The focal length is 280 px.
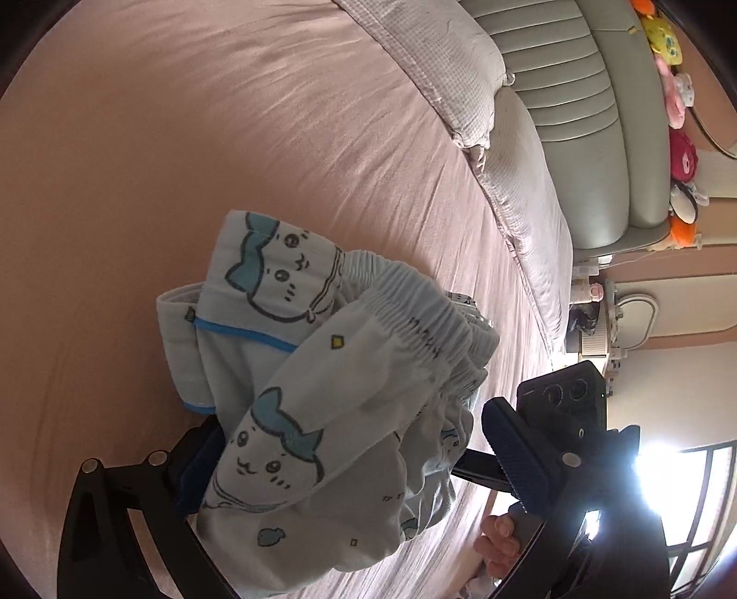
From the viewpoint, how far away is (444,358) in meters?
0.083

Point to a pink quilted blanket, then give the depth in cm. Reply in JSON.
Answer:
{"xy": [368, 146], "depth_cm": 17.0}

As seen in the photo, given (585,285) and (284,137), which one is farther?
(585,285)

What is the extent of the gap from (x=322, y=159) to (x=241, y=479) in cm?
15.2

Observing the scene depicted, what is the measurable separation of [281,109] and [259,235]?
10.2 centimetres

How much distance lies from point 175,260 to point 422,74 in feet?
1.023

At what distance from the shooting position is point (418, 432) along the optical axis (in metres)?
0.101

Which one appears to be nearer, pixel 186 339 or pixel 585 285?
pixel 186 339

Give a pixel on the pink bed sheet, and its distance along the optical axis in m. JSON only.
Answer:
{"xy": [184, 138], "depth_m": 0.085}

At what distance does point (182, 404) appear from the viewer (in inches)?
3.36

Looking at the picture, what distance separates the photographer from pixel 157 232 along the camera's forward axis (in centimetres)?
8.1

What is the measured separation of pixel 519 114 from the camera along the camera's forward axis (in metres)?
0.399

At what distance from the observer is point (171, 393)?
0.271 feet

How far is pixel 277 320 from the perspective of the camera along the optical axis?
0.074 meters

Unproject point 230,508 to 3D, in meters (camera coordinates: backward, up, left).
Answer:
(-0.062, -0.056, 0.039)

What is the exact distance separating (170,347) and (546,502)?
0.117 m

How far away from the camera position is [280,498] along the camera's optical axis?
6.3cm

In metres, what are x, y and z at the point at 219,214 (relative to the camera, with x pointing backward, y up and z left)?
(-0.100, 0.041, 0.059)

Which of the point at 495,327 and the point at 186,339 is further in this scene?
the point at 495,327

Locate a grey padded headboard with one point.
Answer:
(585, 115)
